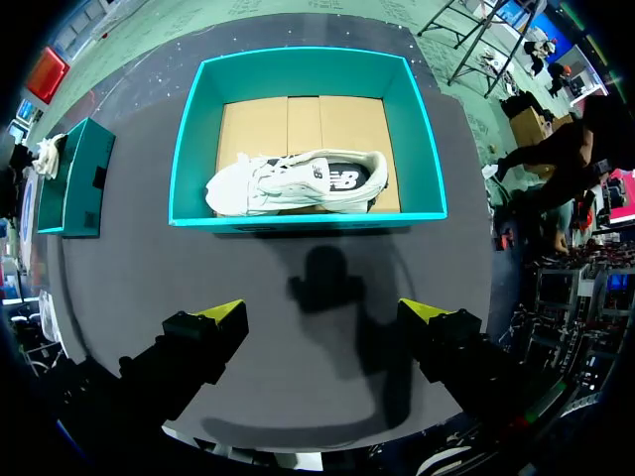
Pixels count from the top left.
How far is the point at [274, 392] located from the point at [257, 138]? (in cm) 52.2cm
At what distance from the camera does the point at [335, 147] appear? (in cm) 38.3cm
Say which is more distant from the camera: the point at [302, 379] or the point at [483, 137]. the point at [483, 137]
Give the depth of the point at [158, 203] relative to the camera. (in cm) 35.0cm
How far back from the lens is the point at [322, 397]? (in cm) 33.9cm
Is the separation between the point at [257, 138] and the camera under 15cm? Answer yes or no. no
